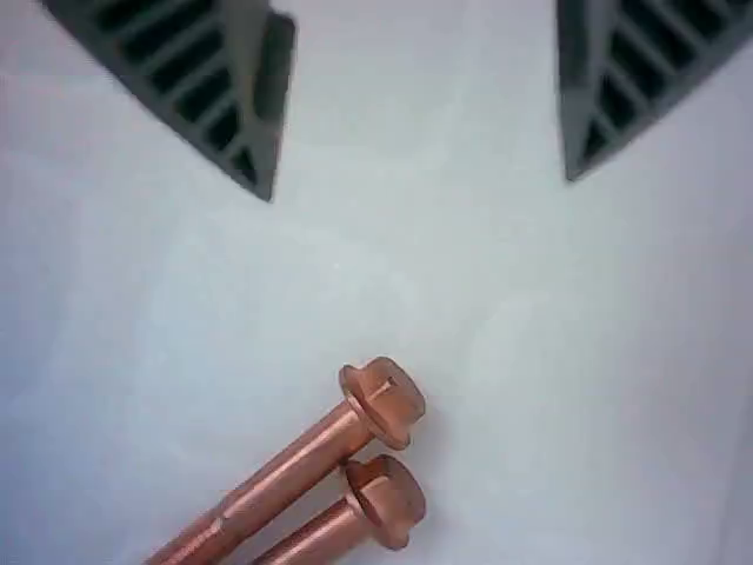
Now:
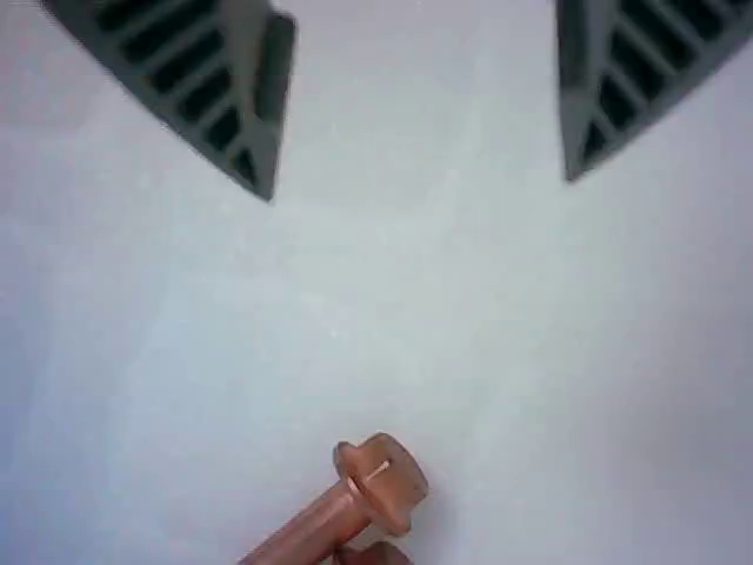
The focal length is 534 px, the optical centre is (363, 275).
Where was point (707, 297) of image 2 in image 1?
[685, 326]
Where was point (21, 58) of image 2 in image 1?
[51, 107]
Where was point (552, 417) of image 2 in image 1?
[542, 441]
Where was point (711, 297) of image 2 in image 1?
[688, 326]
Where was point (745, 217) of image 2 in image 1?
[717, 252]
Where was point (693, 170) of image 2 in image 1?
[667, 209]
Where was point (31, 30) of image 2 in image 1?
[60, 82]
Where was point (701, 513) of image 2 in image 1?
[688, 536]
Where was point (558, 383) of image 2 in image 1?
[547, 408]
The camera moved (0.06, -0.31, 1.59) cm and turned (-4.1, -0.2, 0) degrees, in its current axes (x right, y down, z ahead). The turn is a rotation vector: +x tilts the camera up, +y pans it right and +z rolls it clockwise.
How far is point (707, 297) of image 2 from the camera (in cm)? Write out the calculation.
Same point in image 1: (685, 326)
Lens distortion: small
Corrected for the turn = (685, 326) rotated by (4.1, 0.2, 0) degrees = (686, 288)
Parallax in x = 686 − 707 = -21 px
Pixels from centre = 686 − 363 = 323 px
Depth = (focal length × move right − pixels from centre × move ahead) ÷ parallax = (534 × 0.06 − 323 × 1.59) ÷ (-21) = (32.04 − 513.57) ÷ (-21) = -481.53 ÷ (-21) = 22.9 cm
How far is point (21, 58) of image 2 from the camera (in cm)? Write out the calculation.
Same point in image 1: (51, 107)
Lens distortion: small
Corrected for the turn = (51, 107) rotated by (4.1, 0.2, 0) degrees = (46, 64)
Parallax in x = 46 − 21 = 25 px
Pixels from centre = 46 − 363 = -317 px
Depth = (focal length × move right − pixels from centre × move ahead) ÷ parallax = (534 × 0.06 − (-317) × 1.59) ÷ 25 = (32.04 − (-504.03)) ÷ 25 = 536.07 ÷ 25 = 21.4 cm
